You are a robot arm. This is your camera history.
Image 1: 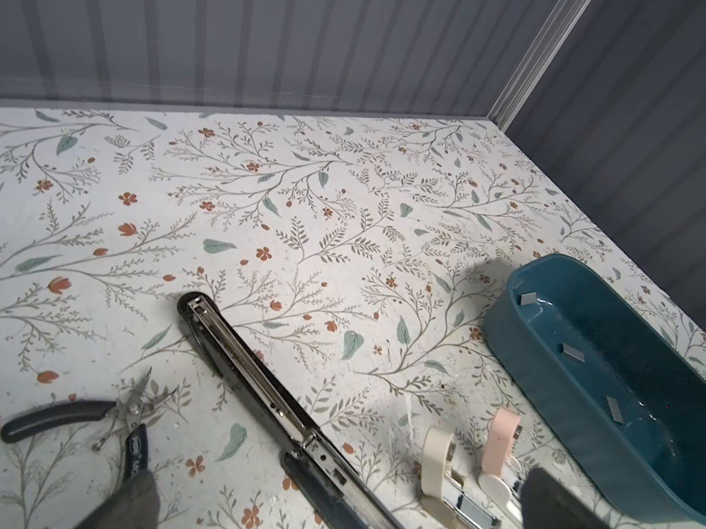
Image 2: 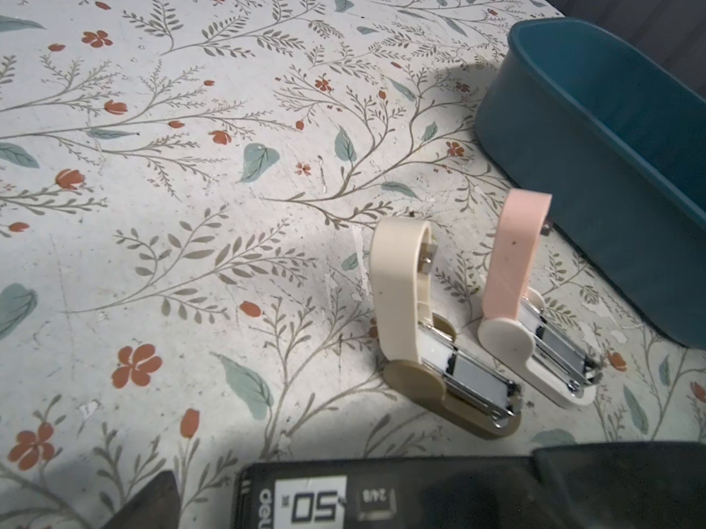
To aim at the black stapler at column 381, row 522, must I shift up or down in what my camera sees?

down

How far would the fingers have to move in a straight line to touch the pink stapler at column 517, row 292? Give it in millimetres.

112

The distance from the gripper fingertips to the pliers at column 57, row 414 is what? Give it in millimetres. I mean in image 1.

231

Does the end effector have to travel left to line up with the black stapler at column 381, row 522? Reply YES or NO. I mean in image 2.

NO.

